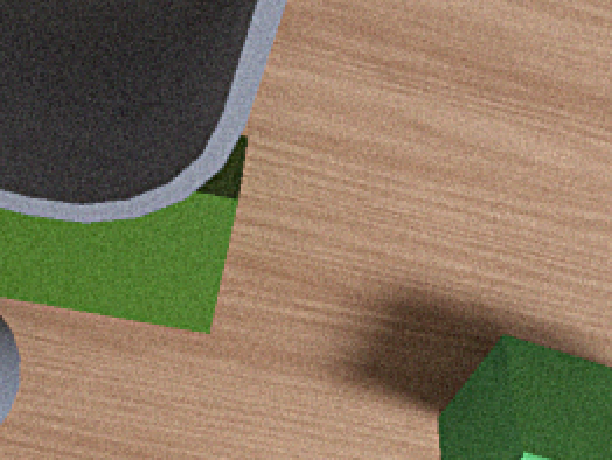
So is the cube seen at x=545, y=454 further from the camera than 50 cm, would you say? No
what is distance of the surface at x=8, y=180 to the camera About 23.3 cm
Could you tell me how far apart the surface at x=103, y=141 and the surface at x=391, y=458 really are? About 23.9 cm
